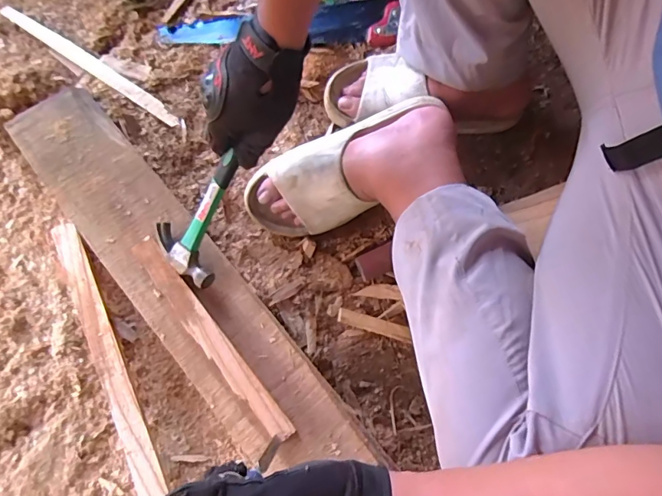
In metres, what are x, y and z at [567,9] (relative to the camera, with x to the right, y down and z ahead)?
(0.207, -0.209, 0.383)

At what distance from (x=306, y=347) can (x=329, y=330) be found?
37 mm

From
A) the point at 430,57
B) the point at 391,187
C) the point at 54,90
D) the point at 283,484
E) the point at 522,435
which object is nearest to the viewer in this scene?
the point at 283,484

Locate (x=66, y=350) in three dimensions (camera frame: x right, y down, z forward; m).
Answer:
(-0.358, 0.140, 0.620)

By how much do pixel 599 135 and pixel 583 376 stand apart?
8.62 inches

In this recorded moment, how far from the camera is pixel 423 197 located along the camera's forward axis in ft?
1.535

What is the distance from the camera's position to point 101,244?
0.581 m

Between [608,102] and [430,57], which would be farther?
[430,57]

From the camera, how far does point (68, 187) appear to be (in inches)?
23.60

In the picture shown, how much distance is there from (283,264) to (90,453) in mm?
348

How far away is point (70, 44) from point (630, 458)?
2.803 ft

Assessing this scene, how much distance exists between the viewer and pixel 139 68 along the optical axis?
68.8cm

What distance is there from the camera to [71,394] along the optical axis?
24.15 inches

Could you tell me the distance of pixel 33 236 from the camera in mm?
658

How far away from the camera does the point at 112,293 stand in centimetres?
63.7

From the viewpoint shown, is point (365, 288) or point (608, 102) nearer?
point (608, 102)

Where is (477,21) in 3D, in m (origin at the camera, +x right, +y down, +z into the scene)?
(0.166, -0.257, 0.498)

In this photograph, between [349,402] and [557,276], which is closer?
[557,276]

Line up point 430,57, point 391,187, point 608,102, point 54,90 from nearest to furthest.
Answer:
1. point 608,102
2. point 391,187
3. point 430,57
4. point 54,90

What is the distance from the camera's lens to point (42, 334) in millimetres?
633

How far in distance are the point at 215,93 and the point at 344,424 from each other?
0.388 metres

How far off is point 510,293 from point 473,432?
0.120 metres

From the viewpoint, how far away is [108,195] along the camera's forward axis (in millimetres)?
597
